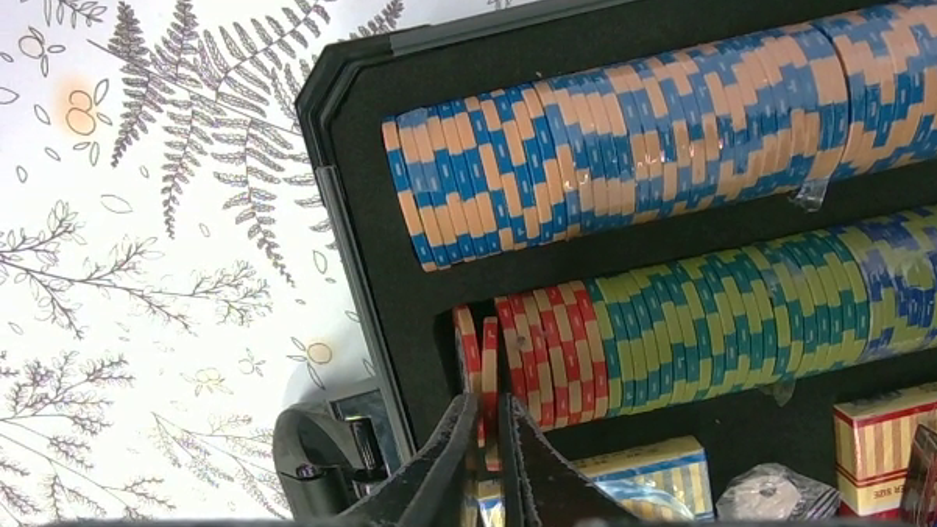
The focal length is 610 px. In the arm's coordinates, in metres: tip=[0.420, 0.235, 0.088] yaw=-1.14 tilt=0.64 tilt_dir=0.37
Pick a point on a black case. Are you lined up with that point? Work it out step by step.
Black case: at (365, 80)
Going straight down, the gripper lands at: (478, 336)
Offset right in the image ~ -0.028 m
Offset up in the image ~ 0.079 m
Image right, in the arm's axes = (cos(yaw), sin(yaw)) = (cos(-1.14), sin(-1.14)) = (0.418, -0.909)
Image up, in the arm's axes = (-sin(yaw), cos(yaw)) = (0.909, 0.418)
Move = offset right * image right + offset up * image up = -0.028 * (0.418, -0.909) + 0.079 * (0.909, 0.418) = (0.060, 0.058) m
Goal = tip + move = (0.420, 0.235) + (0.060, 0.058) = (0.480, 0.293) m
Distance to move = sqrt(0.060**2 + 0.058**2) = 0.083 m
Lined up (within 0.02 m)? 0.083 >= 0.02, so no
